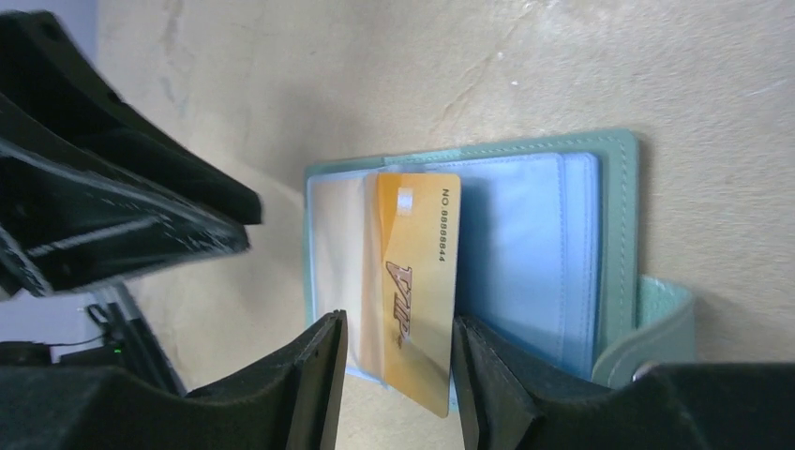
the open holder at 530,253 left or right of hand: right
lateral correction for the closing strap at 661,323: 7 cm to the right
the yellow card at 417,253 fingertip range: 3 cm
